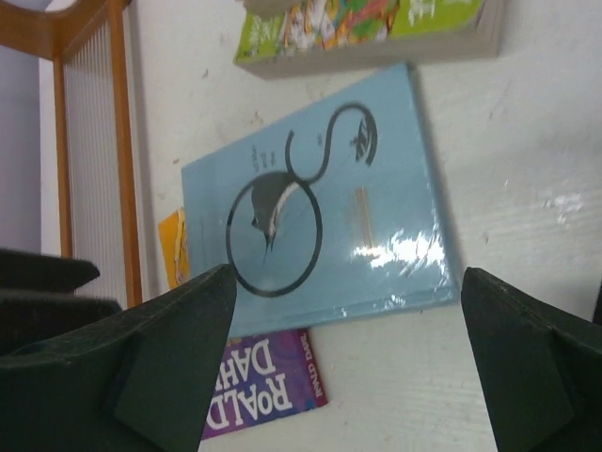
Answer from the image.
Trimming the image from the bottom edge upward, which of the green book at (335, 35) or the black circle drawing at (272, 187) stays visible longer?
The green book.

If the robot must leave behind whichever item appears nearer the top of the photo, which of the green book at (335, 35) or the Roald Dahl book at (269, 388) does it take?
The Roald Dahl book.

